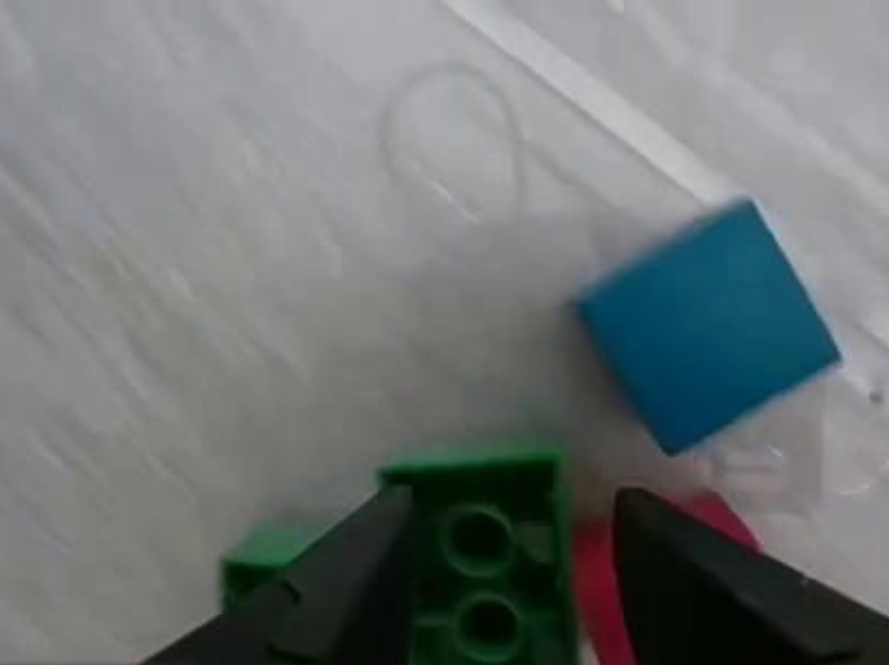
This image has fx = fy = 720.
Query: how far to strafe and how far to raise or lower to aim at the long green brick near column 490, row 639
Use inches.
Result: left by 0.1, then down by 1.2
Query: how should the end effector move to reach the blue cube near column 710, row 328, relative to itself
Use inches.
Result: right by 1.2, then up by 1.1, then forward by 0.4
Query: How far should the end effector advance along its axis to be level with the long green brick near column 490, row 639? Use inches.
Result: 0.3
